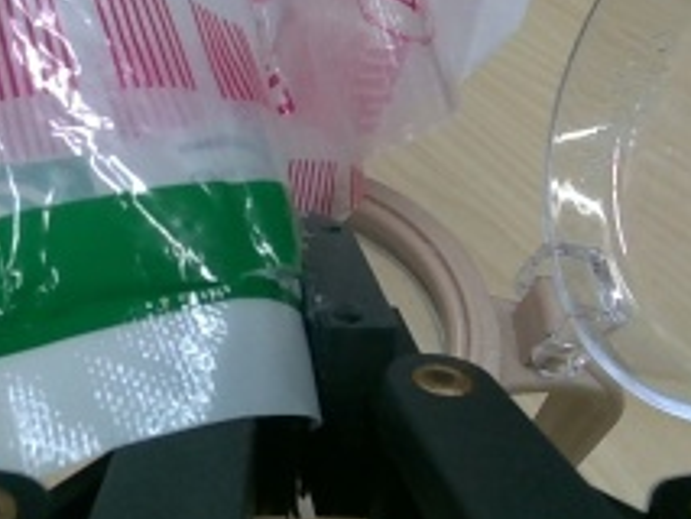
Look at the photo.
Question: Compute the depth of the bag @ 66,225 in camera coordinates. Give it in m.
Answer: 0.07 m.

Question: I'd like the distance from the camera to point 118,400. Give it in m.
Answer: 0.07 m.

Question: Is point 426,394 at less than 0.2 m from the camera? (yes/no)
Answer: Yes.

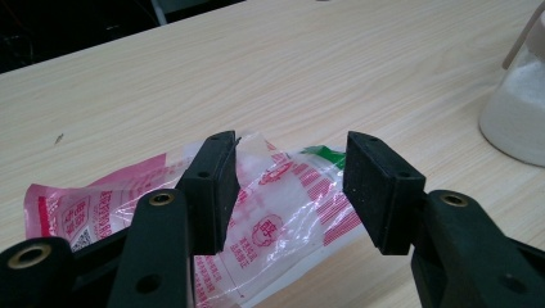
Question: Compute the depth of point 315,293 in camera coordinates. Give it in m.
Answer: 0.17 m.

Question: I'd like the distance from the camera to point 81,57. Give it in m.
Answer: 0.42 m.

Question: Is point 283,222 at less than 0.07 m from the camera? (yes/no)
Answer: No.

